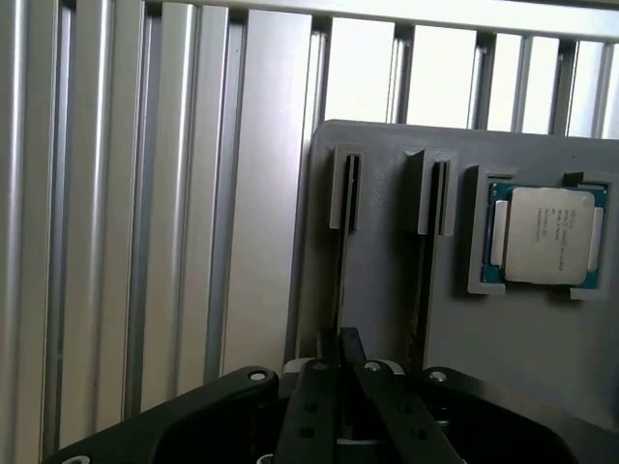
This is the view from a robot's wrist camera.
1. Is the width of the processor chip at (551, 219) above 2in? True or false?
False
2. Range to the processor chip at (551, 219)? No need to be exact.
17cm
